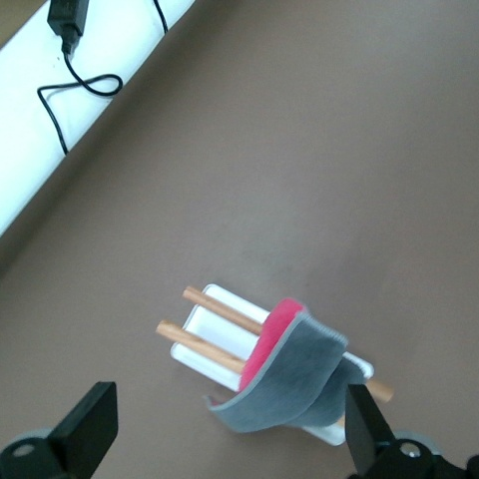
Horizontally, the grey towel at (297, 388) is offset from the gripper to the right.
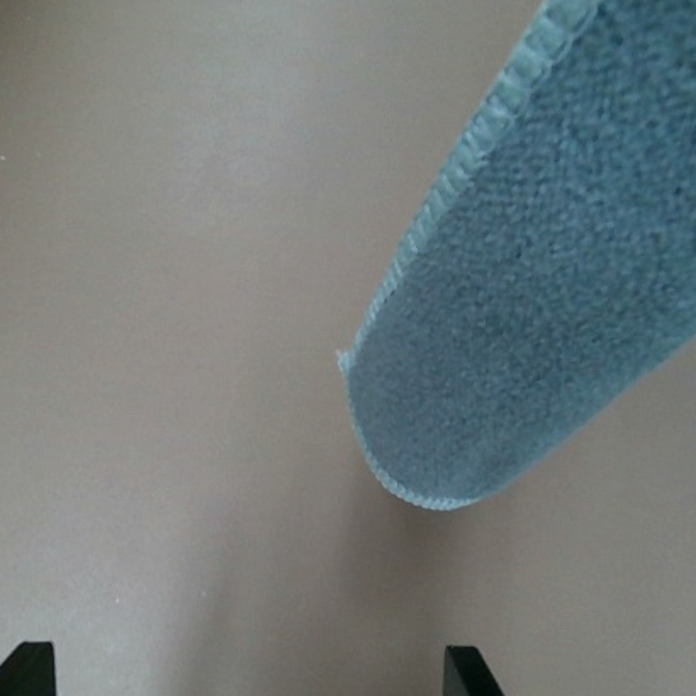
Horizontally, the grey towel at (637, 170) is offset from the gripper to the right.
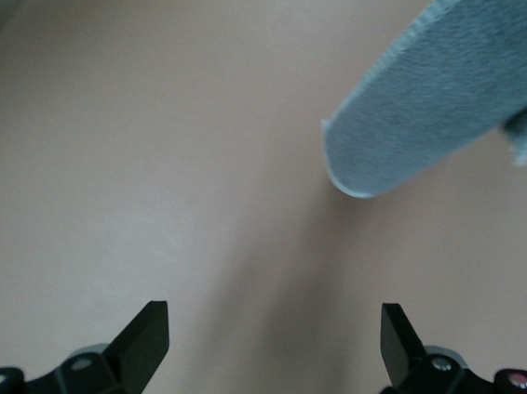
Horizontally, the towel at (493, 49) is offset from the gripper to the right.
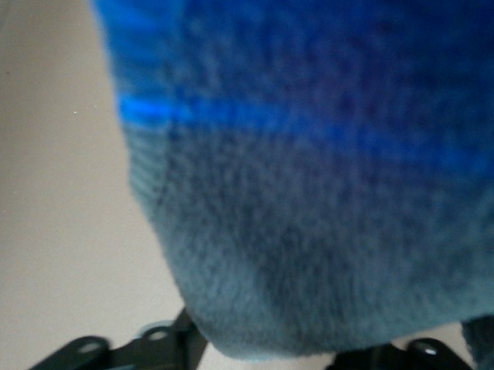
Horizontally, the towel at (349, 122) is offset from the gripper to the right.
